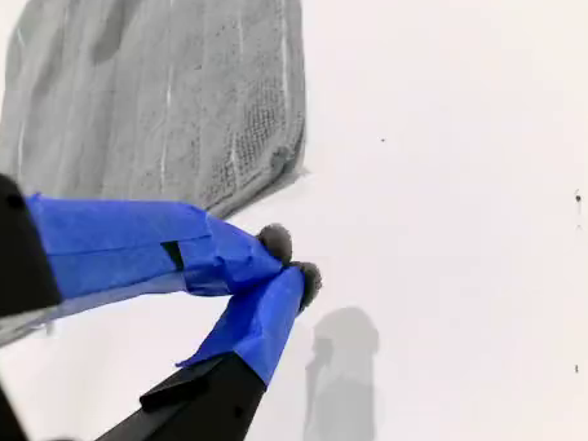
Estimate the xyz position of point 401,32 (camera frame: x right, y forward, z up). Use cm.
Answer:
(3.3, 17.8, 5.8)

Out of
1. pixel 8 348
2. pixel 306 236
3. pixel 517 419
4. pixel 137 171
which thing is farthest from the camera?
pixel 8 348

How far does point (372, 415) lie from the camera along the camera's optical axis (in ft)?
0.468

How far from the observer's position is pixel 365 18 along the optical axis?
0.631 feet

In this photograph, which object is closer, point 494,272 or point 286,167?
point 494,272

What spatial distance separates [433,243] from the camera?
0.145 meters

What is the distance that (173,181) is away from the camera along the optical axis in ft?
0.790

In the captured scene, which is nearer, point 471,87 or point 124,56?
point 471,87

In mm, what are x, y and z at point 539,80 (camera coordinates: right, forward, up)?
(60, 138, 34)

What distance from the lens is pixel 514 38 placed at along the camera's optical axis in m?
0.147

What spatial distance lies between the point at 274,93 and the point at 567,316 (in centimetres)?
13.2

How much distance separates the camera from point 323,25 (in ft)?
0.683

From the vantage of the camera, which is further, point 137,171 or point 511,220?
point 137,171

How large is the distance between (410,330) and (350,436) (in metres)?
0.030

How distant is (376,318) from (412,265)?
0.66 inches

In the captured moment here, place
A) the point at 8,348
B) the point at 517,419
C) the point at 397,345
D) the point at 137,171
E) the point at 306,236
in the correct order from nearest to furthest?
the point at 517,419
the point at 397,345
the point at 306,236
the point at 137,171
the point at 8,348

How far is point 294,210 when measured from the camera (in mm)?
187

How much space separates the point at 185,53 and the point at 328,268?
147 millimetres

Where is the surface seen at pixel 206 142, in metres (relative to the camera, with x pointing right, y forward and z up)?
(-0.034, 0.233, 0.031)

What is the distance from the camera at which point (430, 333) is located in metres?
0.138

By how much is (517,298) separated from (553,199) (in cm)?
2.3

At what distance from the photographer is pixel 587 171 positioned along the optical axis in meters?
0.123
